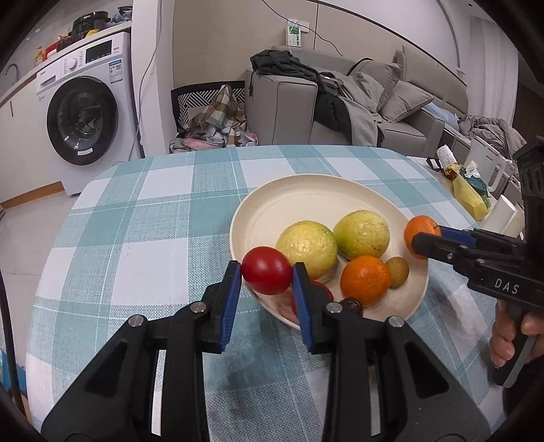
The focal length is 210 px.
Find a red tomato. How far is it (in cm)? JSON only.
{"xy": [267, 272], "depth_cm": 11.5}
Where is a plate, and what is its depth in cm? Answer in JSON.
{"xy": [322, 198], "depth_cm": 24.9}
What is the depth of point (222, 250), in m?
0.194
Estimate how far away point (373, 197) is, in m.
0.235
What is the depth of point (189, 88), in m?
1.173
